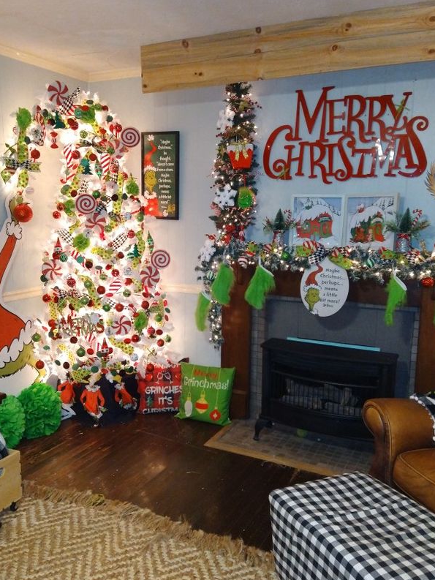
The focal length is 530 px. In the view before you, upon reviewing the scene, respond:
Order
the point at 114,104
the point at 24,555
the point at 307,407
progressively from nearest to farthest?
the point at 24,555 < the point at 307,407 < the point at 114,104

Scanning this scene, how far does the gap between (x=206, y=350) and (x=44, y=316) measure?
1291 mm

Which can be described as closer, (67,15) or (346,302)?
(67,15)

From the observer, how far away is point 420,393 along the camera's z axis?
11.0ft

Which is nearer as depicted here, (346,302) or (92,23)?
(92,23)

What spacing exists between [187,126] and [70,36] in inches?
42.5

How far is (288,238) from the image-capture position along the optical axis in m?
3.72

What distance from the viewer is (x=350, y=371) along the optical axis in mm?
3346

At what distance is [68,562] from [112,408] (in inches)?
64.5

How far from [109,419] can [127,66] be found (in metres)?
2.69

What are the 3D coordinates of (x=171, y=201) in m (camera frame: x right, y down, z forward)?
(-0.36, -0.69, 4.13)

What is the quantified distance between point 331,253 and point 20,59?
250cm

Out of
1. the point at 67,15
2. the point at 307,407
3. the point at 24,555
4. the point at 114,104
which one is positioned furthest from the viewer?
the point at 114,104

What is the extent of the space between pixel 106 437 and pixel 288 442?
1264 millimetres

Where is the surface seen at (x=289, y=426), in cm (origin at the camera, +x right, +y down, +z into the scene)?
(50, 95, 369)

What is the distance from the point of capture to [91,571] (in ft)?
7.50

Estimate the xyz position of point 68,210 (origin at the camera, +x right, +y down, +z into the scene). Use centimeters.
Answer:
(-108, -58, 380)

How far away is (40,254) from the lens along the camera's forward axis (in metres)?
3.96

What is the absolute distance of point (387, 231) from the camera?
3.37m

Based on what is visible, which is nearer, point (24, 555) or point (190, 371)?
point (24, 555)

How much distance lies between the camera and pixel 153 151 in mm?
4141

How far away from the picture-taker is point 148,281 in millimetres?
4094

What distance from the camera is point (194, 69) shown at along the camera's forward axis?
10.5 feet
